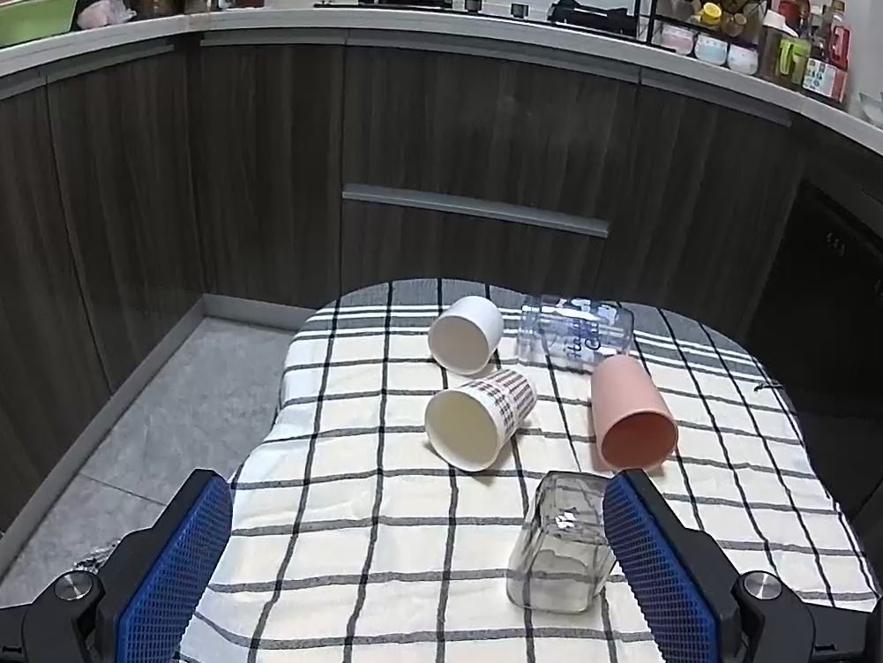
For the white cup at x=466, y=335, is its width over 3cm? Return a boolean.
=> True
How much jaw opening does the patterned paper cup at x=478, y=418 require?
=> 7cm
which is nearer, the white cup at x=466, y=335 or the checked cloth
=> The checked cloth
